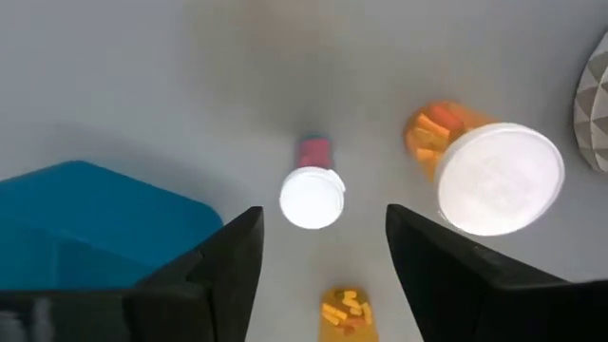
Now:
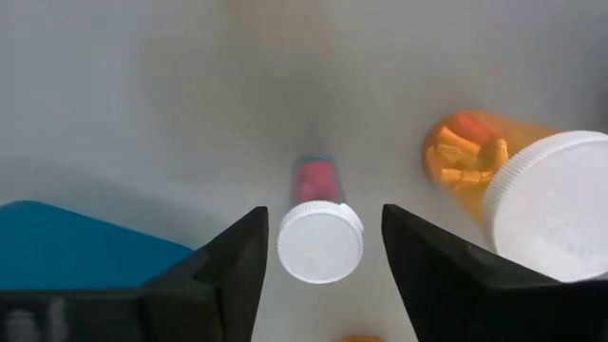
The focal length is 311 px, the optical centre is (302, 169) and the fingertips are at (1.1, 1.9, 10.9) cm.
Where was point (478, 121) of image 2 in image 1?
[450, 111]
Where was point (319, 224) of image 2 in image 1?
[311, 184]
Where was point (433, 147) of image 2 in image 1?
[411, 130]
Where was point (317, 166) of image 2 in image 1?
[315, 143]
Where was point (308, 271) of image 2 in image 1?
[302, 220]
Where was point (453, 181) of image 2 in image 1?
[427, 159]
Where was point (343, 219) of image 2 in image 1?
[329, 181]
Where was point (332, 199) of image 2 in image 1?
[323, 166]
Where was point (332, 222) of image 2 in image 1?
[321, 182]
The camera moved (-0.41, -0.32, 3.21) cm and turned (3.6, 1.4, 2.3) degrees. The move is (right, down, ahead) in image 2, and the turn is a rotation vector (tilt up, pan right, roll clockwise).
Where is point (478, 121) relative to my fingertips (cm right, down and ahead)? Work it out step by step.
Same point in image 1: (450, 111)
Lens distortion: small
Without the rotation = (450, 111) rotated by (-3.6, -1.4, -2.3) degrees = (437, 126)
Disparity in x = 437 - 478 = -41 px
Pixels from centre = 437 - 302 = 135 px
Depth = (focal length * move right - pixels from centre * move ahead) / disparity = (311 * (-0.41) - 135 * 3.21) / (-41) = (-127.51 - 433.35) / (-41) = -560.86 / (-41) = 13.7 cm
Right of the camera = (x - centre x) * depth / focal length = (478 - 302) * 13.7 / 311 = 7.8 cm
Down from the camera = (y - centre y) * depth / focal length = (121 - 169) * 13.7 / 311 = -2.1 cm
Offset = (right, down, depth) - fingertips = (7.8, -2.1, 13.7) - (1.1, 1.9, 10.9) = (6.7, -4.0, 2.8) cm
Is that point where the fingertips would close? no
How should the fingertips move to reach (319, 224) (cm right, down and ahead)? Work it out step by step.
Same point in image 1: (311, 184)
Lens distortion: small
Without the rotation = (311, 184) rotated by (-3.6, -1.4, -2.3) degrees = (304, 203)
Disparity in y = 203 - 224 = -21 px
Pixels from centre = 203 - 169 = 34 px
Depth = (focal length * move down - pixels from centre * move ahead) / disparity = (311 * (-0.32) - 34 * 3.21) / (-21) = (-99.52 - 109.14) / (-21) = -208.66 / (-21) = 9.9 cm
Right of the camera = (x - centre x) * depth / focal length = (319 - 302) * 9.9 / 311 = 0.5 cm
Down from the camera = (y - centre y) * depth / focal length = (224 - 169) * 9.9 / 311 = 1.8 cm
Offset = (right, down, depth) - fingertips = (0.5, 1.8, 9.9) - (1.1, 1.9, 10.9) = (-0.6, -0.1, -1.0) cm
Is that point where the fingertips would close? yes
